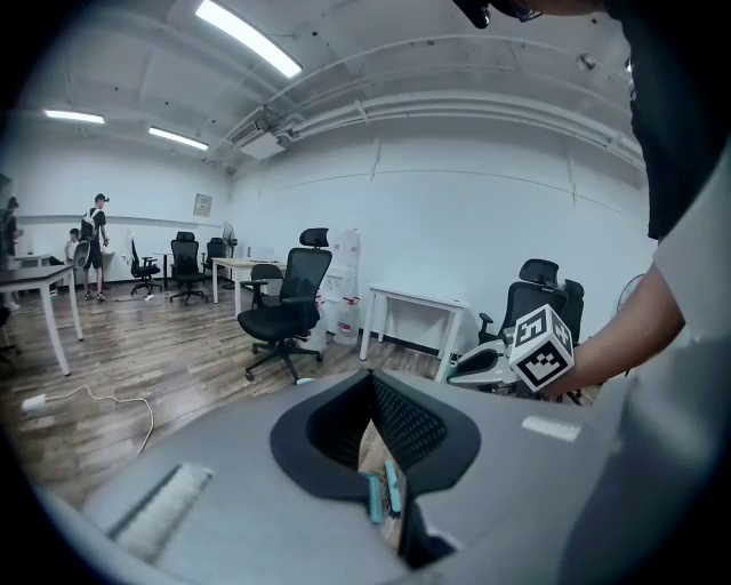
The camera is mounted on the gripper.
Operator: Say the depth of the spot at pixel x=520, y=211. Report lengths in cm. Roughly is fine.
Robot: 138 cm
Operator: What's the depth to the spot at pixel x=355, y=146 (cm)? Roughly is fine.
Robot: 206 cm
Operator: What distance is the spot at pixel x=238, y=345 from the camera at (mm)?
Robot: 1447 mm
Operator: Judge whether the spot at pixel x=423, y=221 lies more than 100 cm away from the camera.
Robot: yes
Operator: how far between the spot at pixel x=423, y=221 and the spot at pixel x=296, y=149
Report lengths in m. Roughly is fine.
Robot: 2.73 m
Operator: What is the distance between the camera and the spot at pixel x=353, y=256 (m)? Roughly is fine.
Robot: 2.11 m
